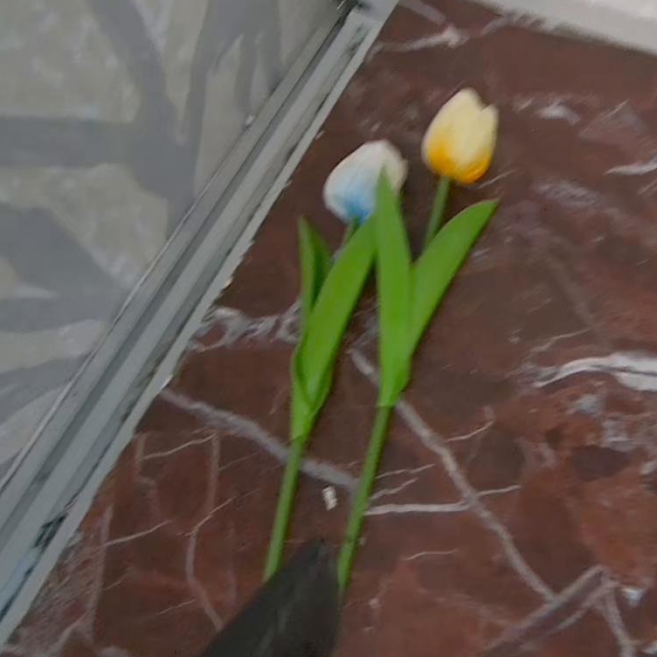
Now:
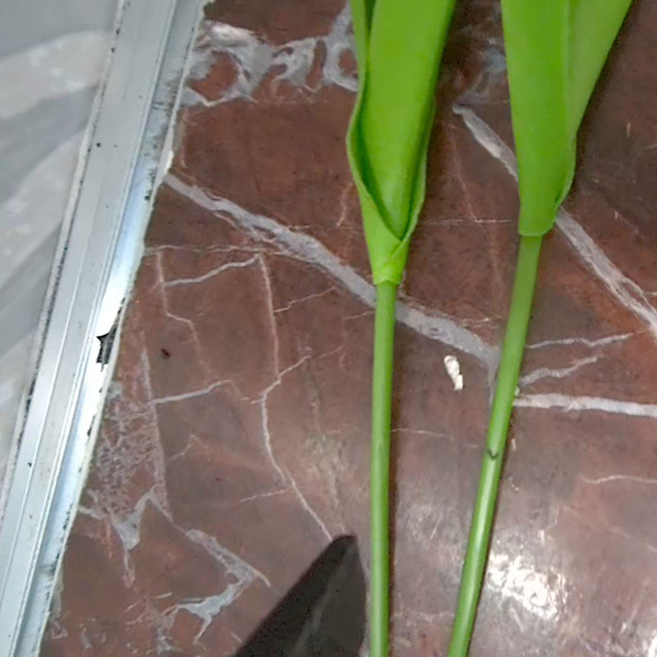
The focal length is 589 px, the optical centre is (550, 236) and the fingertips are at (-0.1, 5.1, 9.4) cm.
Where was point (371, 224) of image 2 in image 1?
[297, 405]
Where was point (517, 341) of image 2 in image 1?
[370, 472]
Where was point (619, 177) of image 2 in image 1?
[431, 381]
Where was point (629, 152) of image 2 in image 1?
[436, 369]
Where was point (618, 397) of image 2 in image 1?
[425, 502]
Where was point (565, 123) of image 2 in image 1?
[404, 355]
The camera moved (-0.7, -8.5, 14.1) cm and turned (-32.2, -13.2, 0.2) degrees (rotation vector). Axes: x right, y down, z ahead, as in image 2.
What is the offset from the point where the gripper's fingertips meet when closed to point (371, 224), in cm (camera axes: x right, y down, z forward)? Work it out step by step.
In image 1: (297, 405)
Lens distortion: small, but non-square pixels can throw off triangulation
Estimated depth ≈ 13.9 cm
Right of the camera = (x - centre x) · depth / focal length = (371 - 550) · 13.9 / 589 = -4.2 cm
Down from the camera = (y - centre y) · depth / focal length = (224 - 236) · 13.9 / 589 = -0.3 cm
Offset = (right, down, depth) - fingertips = (-4.2, -0.3, 13.9) - (-0.1, 5.1, 9.4) = (-4.1, -5.4, 4.5) cm
Is that point where the fingertips would close? no
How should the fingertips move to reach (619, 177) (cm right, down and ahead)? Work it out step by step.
In image 1: (431, 381)
Lens distortion: small, but non-square pixels can throw off triangulation
Estimated depth ≈ 14.2 cm
Right of the camera = (x - centre x) · depth / focal length = (619 - 550) · 14.2 / 589 = 1.7 cm
Down from the camera = (y - centre y) · depth / focal length = (177 - 236) · 14.2 / 589 = -1.4 cm
Offset = (right, down, depth) - fingertips = (1.7, -1.4, 14.2) - (-0.1, 5.1, 9.4) = (1.8, -6.5, 4.8) cm
Is that point where the fingertips would close? no
